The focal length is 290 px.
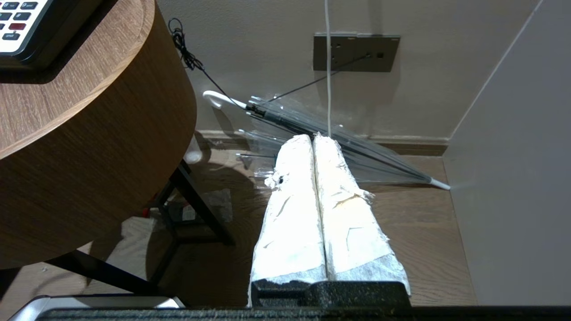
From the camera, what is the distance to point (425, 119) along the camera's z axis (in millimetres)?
782

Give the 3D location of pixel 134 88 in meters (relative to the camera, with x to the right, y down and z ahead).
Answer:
(-0.154, -0.074, 0.287)

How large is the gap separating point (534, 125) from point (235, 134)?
736 mm

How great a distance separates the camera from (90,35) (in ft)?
1.049

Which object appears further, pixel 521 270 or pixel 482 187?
pixel 482 187

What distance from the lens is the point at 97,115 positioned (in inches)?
10.17

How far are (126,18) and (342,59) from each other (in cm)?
43.7

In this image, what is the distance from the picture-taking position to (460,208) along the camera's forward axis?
2.512 ft

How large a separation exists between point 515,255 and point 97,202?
698 mm

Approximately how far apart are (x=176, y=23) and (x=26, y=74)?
1.204ft

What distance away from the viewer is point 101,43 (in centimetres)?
31.0

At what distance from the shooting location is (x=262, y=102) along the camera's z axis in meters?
0.755

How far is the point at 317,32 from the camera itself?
588 mm

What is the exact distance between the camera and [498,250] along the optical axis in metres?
0.597

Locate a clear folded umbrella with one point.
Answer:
(357, 156)

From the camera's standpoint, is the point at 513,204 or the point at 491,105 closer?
the point at 513,204

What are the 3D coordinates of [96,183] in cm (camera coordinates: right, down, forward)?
(-19.6, 2.2, 29.1)
